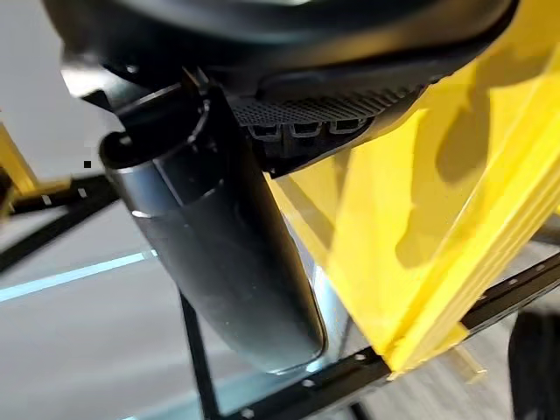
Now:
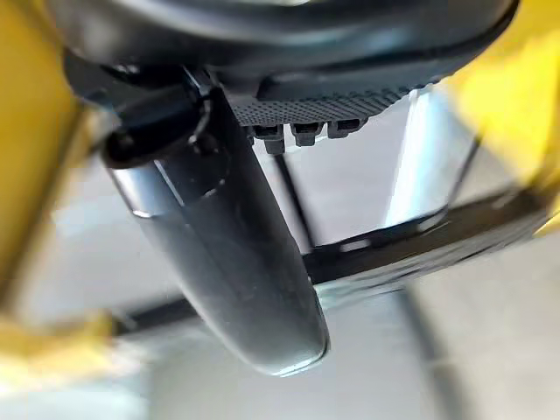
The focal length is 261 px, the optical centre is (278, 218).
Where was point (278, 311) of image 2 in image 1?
on the gripper
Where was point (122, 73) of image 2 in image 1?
on the gripper
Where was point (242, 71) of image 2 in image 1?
on the gripper
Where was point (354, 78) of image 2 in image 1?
on the gripper
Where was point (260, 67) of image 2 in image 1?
on the gripper
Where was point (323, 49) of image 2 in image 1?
on the gripper
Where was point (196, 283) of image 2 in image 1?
on the gripper
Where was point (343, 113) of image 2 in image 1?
on the gripper
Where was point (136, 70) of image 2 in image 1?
on the gripper
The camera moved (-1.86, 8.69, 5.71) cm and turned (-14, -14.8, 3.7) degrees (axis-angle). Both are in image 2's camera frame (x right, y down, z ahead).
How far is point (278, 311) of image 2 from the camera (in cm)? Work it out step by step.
Match in image 1: it moves with the camera, so can't triangulate
Estimated depth ≈ 7.1 cm
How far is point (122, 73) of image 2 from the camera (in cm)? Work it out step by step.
Match in image 1: it moves with the camera, so can't triangulate
Estimated depth ≈ 4.8 cm
